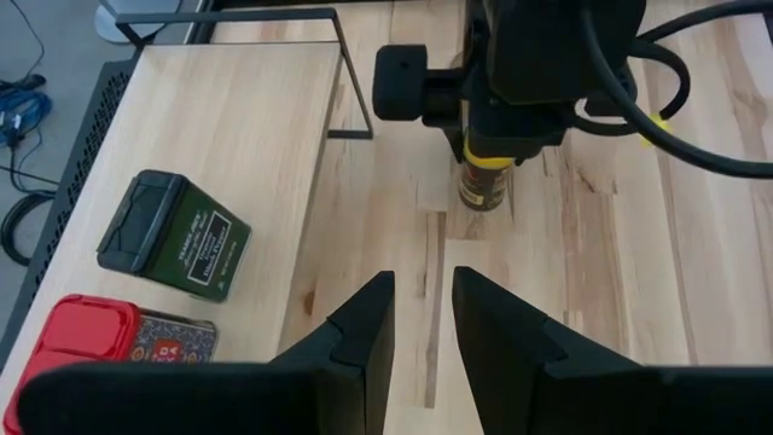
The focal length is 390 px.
From one end to the other, the lid @ (149,201) is roughly 56 millimeters.
From the lens, the lid @ (149,201) is about 207 millimeters away.
